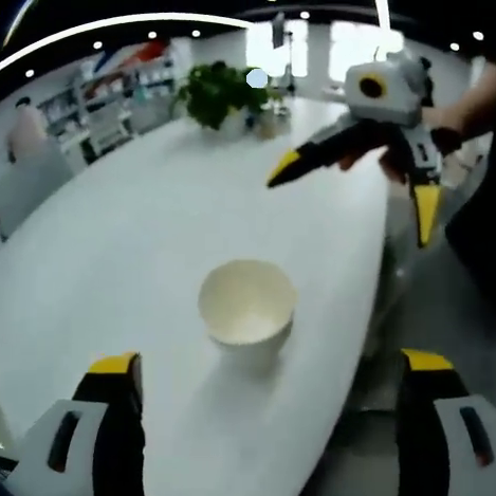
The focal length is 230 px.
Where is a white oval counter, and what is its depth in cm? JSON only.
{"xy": [113, 254], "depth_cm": 36.1}
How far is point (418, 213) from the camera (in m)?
0.147
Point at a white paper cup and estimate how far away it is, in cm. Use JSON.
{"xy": [246, 309], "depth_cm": 16.0}
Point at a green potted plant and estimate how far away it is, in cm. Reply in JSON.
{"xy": [219, 93], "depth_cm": 54.6}
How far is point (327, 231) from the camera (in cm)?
38.3
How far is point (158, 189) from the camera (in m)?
0.511
